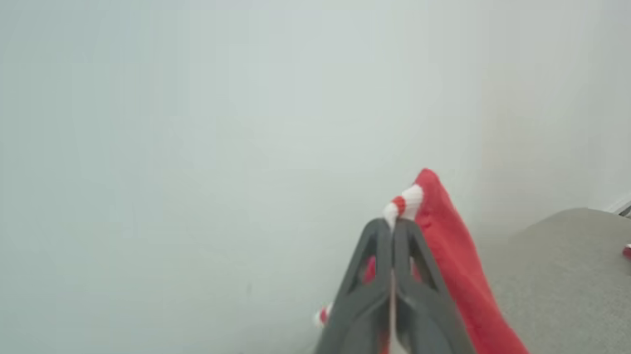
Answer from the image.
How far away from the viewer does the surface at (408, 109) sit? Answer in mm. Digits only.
548
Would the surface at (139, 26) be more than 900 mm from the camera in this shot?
no
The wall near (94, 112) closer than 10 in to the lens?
no
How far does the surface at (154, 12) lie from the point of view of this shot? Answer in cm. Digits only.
37.7
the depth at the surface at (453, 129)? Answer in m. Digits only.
0.599
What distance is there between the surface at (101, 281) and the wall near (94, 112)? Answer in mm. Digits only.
157
